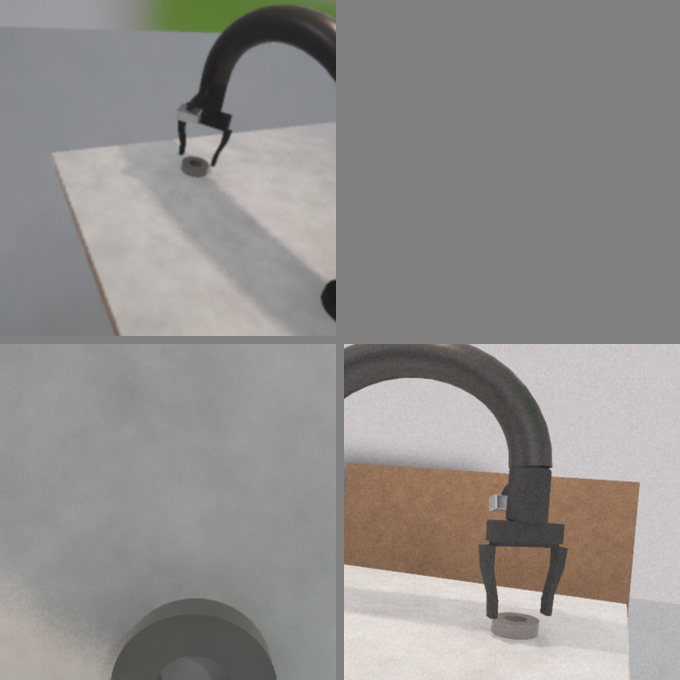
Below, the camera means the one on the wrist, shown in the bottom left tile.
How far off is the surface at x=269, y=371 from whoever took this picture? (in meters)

0.156m

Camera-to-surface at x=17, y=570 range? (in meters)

0.176m

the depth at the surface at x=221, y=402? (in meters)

0.159m

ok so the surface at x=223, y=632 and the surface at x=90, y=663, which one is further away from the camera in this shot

the surface at x=90, y=663

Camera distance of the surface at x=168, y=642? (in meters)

0.152m

